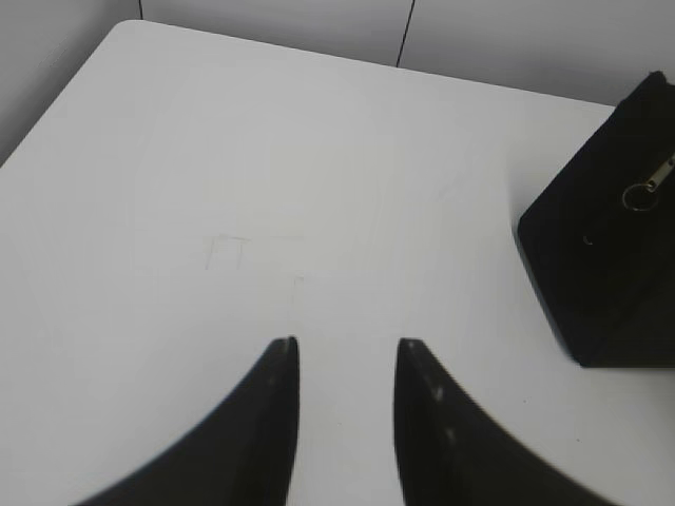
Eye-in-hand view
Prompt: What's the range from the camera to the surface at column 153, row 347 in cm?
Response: 34.2 cm

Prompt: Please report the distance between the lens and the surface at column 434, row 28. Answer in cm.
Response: 68.1 cm

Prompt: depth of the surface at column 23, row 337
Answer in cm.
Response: 33.3 cm

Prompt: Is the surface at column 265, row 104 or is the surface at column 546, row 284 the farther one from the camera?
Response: The surface at column 265, row 104

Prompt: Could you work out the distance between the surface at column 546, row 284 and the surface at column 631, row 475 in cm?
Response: 14.5 cm

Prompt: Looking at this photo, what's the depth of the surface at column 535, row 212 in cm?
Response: 44.0 cm

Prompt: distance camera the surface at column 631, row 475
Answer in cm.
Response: 33.2 cm

